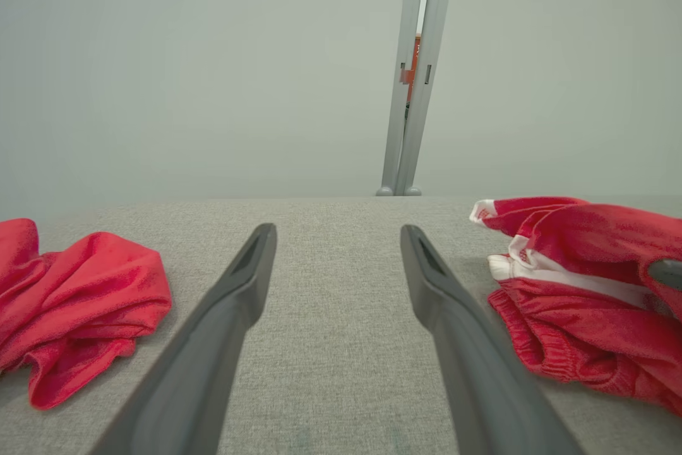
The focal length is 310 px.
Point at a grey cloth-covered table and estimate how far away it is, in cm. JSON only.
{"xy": [335, 354], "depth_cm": 19.8}
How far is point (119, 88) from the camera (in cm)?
56.4
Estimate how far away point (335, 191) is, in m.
0.705
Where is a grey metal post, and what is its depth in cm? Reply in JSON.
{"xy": [411, 95], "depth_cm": 61.0}
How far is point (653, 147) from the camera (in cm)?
69.2
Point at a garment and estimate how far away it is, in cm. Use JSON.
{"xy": [594, 342], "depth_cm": 16.2}
